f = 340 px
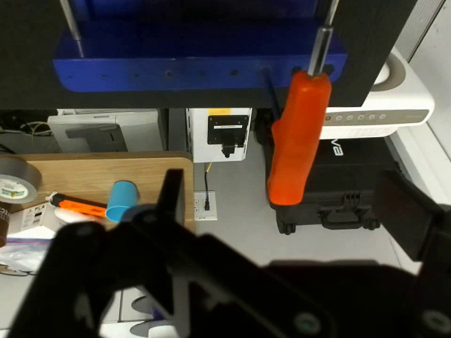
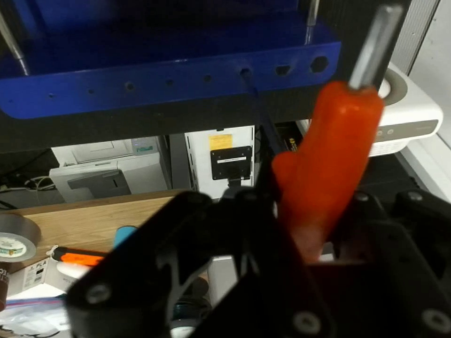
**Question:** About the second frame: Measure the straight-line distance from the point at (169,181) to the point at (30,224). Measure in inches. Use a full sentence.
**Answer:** The straight-line distance between the point at (169,181) and the point at (30,224) is 21.2 in.

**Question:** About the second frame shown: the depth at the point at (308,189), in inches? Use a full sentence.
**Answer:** Along the camera's viewing axis, the point at (308,189) is 4.7 in out.

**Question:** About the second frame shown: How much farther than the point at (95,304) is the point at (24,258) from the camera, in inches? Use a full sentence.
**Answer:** The extra depth of the point at (24,258) over the point at (95,304) is 25.5 in.

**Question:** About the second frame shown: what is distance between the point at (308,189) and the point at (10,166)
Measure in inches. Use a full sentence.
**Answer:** The point at (308,189) and the point at (10,166) are 62.9 in apart.

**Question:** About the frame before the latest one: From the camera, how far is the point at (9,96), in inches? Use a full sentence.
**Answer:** The camera is separated from the point at (9,96) by 12.7 in.

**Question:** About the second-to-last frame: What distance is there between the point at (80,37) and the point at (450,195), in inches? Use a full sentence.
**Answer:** The 3D distance between the point at (80,37) and the point at (450,195) comes to 38.4 in.

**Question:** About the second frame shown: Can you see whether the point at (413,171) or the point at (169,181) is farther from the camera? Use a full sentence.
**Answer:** Comparing how far the point at (413,171) and the point at (169,181) are from the camera, the farther is the point at (169,181).

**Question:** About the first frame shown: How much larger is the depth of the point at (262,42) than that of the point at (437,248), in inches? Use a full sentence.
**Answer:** From the viewpoint, the point at (262,42) is farther than the point at (437,248) by approximately 6.1 in.

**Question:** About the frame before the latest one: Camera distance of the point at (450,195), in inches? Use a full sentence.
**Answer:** From the lens, the point at (450,195) is about 35.8 in away.

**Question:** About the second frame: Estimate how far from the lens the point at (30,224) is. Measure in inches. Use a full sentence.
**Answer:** Relative to the camera, the point at (30,224) sits at a depth of 27.5 in.

